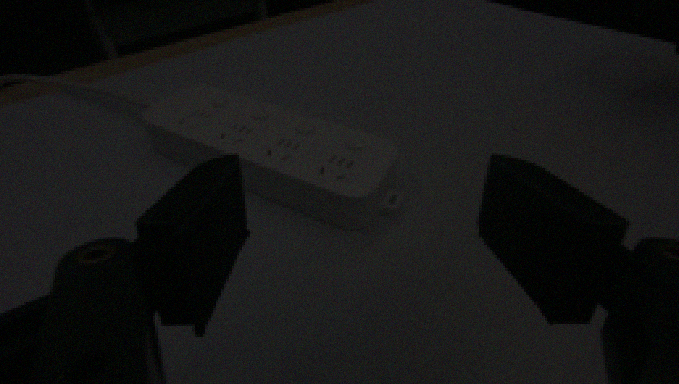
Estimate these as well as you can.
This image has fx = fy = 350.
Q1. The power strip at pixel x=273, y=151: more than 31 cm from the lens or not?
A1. No.

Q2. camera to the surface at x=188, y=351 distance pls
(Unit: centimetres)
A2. 17.6

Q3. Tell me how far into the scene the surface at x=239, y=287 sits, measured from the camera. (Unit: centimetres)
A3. 20.3

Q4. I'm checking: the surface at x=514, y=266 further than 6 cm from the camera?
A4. Yes.

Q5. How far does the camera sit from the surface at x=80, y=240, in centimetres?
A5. 22.6

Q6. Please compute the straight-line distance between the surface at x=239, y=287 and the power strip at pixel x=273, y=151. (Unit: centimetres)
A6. 9.5

